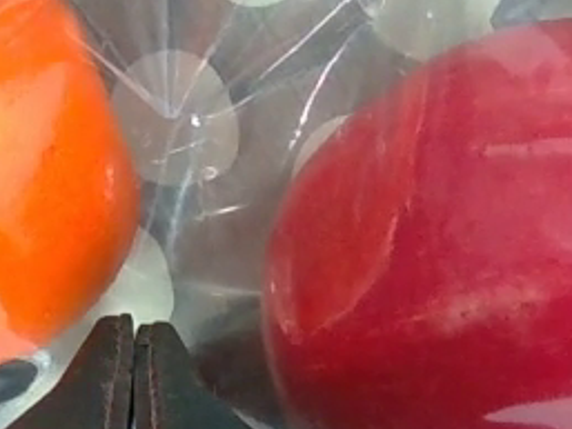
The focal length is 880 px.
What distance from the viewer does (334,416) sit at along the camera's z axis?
12.2 cm

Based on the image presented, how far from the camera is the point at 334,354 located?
0.122 meters

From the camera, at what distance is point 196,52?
194mm

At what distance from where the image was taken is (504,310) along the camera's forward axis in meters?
0.114

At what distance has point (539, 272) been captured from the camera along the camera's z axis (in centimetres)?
11.5

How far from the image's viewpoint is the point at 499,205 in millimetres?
119

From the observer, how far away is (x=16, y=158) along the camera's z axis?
0.409ft

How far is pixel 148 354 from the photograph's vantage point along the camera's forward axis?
126mm

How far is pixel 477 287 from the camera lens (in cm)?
11.6
